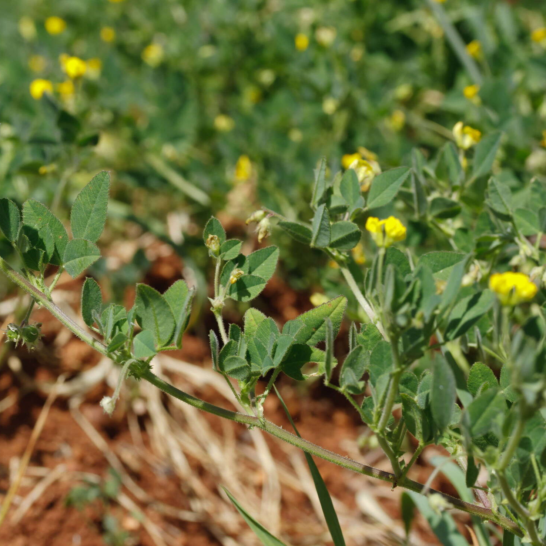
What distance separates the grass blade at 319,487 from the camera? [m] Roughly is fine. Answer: About 0.22 m.
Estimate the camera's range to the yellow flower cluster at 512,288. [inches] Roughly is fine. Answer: It's 7 in away.
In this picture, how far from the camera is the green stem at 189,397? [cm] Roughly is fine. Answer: About 21 cm.
